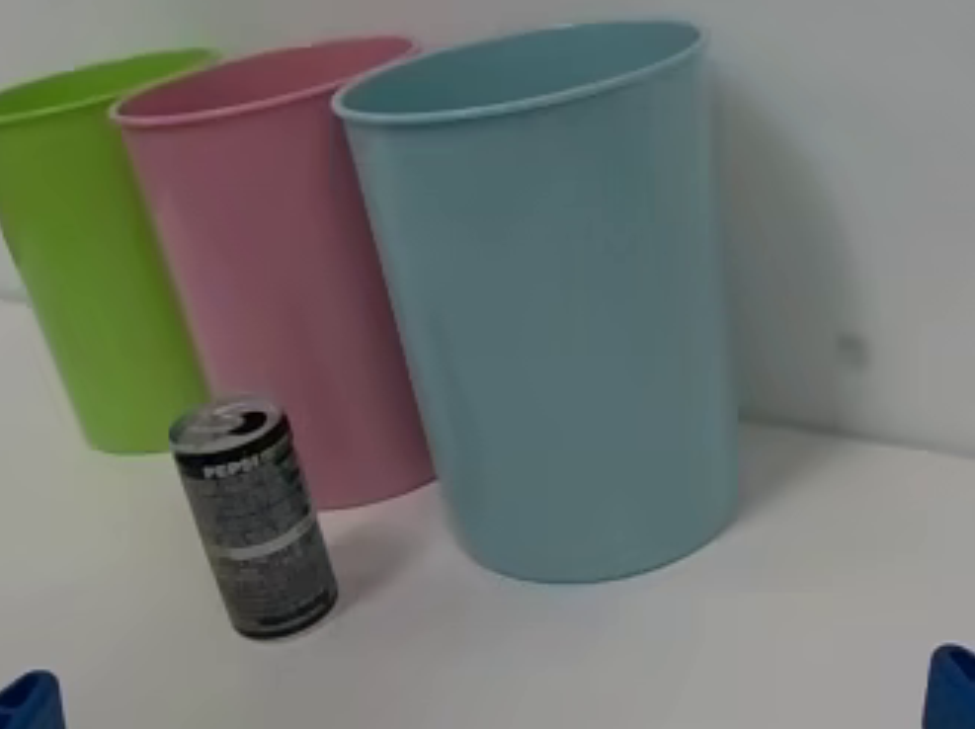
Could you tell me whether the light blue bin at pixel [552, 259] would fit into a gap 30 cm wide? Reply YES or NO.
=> YES
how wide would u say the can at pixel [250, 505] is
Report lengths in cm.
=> ~4.9 cm
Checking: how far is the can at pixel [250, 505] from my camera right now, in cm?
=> ~50.3 cm
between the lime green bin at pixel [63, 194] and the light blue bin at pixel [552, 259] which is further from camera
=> the lime green bin
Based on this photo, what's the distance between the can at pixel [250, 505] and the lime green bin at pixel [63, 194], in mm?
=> ~264 mm
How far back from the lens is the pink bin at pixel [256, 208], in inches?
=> ~22.0 in
